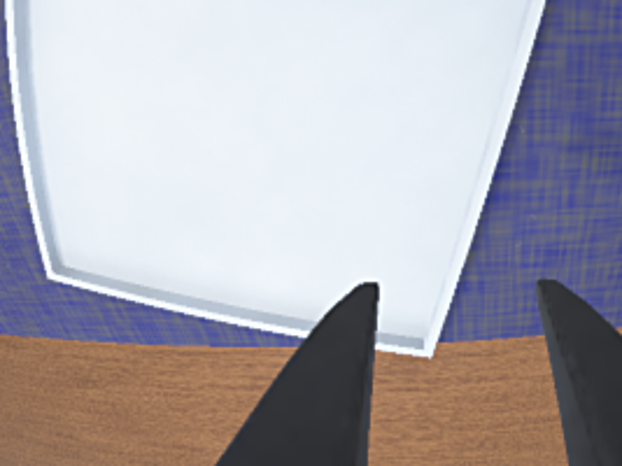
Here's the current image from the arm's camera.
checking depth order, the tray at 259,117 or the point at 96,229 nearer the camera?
the tray at 259,117
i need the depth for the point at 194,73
roughly 25.1 cm
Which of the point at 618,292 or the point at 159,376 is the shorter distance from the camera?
the point at 618,292
